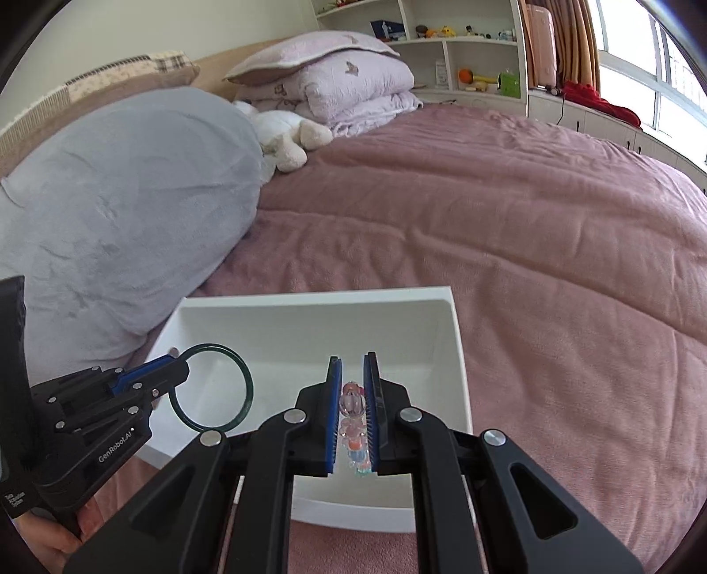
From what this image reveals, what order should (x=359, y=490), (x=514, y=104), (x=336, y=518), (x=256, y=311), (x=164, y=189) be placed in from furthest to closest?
1. (x=514, y=104)
2. (x=164, y=189)
3. (x=256, y=311)
4. (x=359, y=490)
5. (x=336, y=518)

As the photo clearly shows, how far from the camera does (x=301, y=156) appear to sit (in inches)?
25.24

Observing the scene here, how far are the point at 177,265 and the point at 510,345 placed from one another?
17.85 inches

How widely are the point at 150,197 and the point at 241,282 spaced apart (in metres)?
0.209

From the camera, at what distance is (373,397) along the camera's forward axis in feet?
0.288

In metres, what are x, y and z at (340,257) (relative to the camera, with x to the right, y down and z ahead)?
(-0.019, -0.054, 0.404)

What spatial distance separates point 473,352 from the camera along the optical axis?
0.867 ft

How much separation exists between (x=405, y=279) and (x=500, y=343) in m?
0.146

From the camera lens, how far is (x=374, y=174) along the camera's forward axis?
1.704 feet

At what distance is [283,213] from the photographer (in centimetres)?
53.3

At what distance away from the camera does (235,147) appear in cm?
35.3

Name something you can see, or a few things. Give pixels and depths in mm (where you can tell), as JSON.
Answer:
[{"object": "plush toy", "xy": [288, 137], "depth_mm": 656}, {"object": "beaded bracelet", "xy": [352, 424]}]

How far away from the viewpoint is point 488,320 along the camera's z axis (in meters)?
0.278

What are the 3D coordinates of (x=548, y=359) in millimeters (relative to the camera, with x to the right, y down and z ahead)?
(203, 69, 223)

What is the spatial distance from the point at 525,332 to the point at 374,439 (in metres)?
0.256

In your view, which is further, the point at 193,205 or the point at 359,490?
the point at 193,205

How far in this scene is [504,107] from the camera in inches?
35.02

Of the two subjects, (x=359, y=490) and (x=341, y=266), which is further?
(x=341, y=266)
